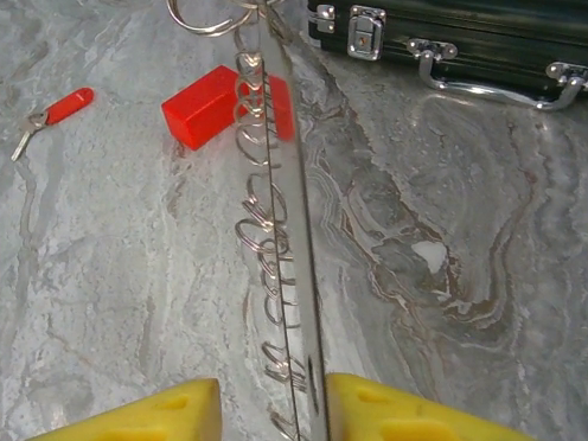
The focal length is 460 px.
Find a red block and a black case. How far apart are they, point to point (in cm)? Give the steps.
Red block: at (202, 109), depth: about 32.5 cm
Black case: at (507, 8), depth: about 29.7 cm
Difference in the image plane: about 21.0 cm
Depth difference = 32.5 - 29.7 = 2.8 cm
Total distance = sqrt(difference in the image plane^2 + depth difference^2) = sqrt(21.0^2 + 2.8^2) = 21.2 cm
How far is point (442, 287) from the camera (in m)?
0.259
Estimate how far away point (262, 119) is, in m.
0.351
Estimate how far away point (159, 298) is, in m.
0.273
